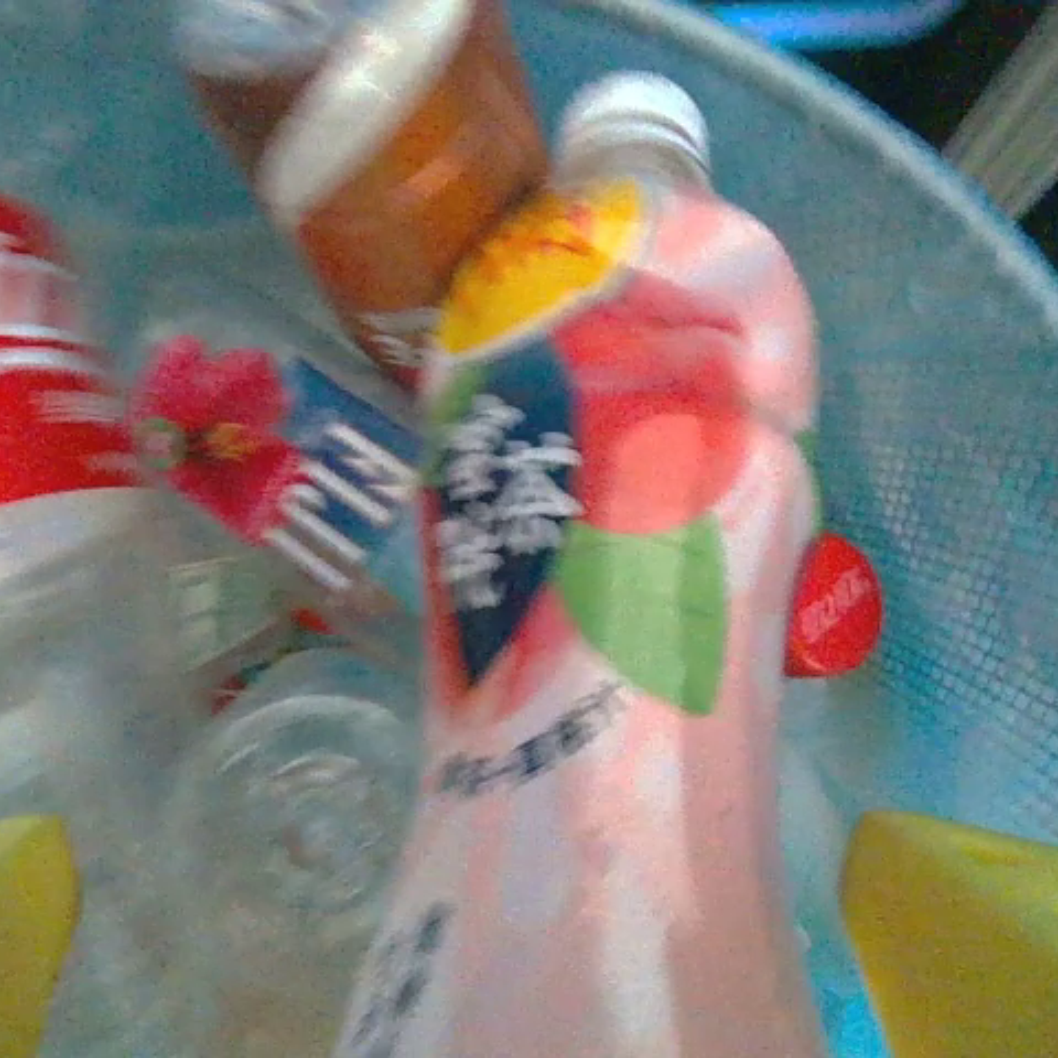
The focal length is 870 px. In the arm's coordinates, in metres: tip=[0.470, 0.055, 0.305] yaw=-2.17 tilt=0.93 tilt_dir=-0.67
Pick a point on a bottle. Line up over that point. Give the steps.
Bottle: at (380, 126)
Spot straight below the gripper: (452, 865)
Offset right in the picture ≈ -0.011 m
Offset up in the picture ≈ 0.115 m
Picture right, in the arm's axes = (cos(yaw), sin(yaw)) = (cos(-2.17), sin(-2.17)) = (-0.564, -0.826)
Picture up, in the arm's axes = (-sin(yaw), cos(yaw)) = (0.826, -0.564)
Move = offset right × picture right + offset up × picture up = -0.011 × (-0.564, -0.826) + 0.115 × (0.826, -0.564) = (0.101, -0.056) m
Goal = tip + move = (0.470, 0.055) + (0.101, -0.056) = (0.571, -0.001) m
Length of the move = √(0.101² + (-0.056)²) = 0.115 m
Lined up before moving (within 0.02 m)? 0.115 ≥ 0.02, so no
